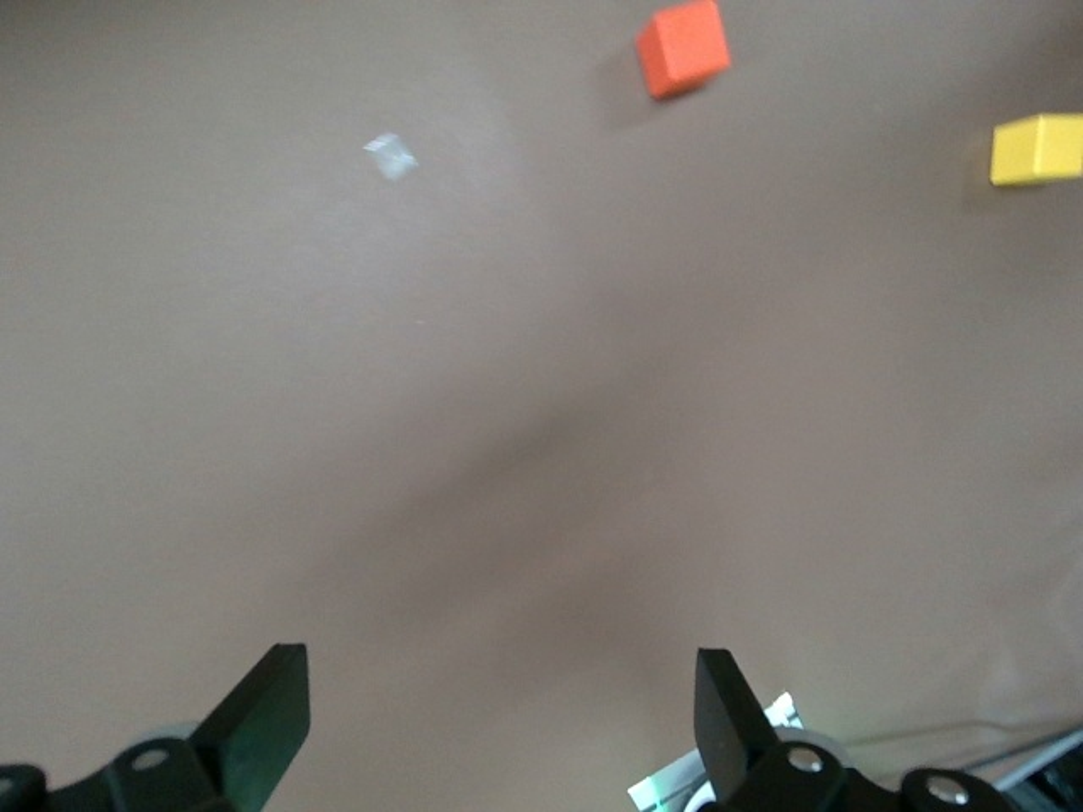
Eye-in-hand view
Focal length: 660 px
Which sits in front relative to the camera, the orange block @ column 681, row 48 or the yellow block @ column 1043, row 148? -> The orange block.
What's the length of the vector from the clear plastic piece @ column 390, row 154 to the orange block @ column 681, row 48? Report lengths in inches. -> 9.4 inches or so.
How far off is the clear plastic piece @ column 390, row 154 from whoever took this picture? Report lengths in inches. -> The clear plastic piece @ column 390, row 154 sits about 20.3 inches away.
